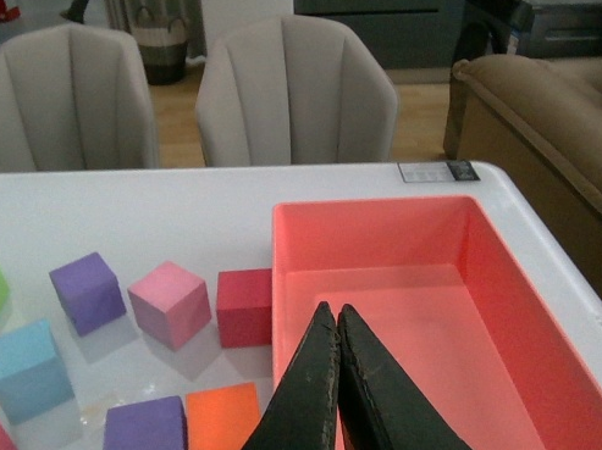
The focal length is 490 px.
[request] hey which is further back, point (330, 283) or point (399, 443)
[reply] Point (330, 283).
[request] Tell me the distance from the viewpoint to point (307, 76).
[reply] Approx. 1.063 m.
[request] Along the viewing direction, how far away is point (413, 327)?
[reply] Approx. 0.556 m.
[request] Note to self: check how much farther point (395, 231) is from the camera than point (143, 304).
[reply] Approx. 0.089 m.
[request] Work out how far point (442, 300) is from the camera's viewpoint.
[reply] Approx. 0.591 m.
[request] Any idea how far point (330, 283) is from point (413, 327)?
[reply] Approx. 0.118 m.
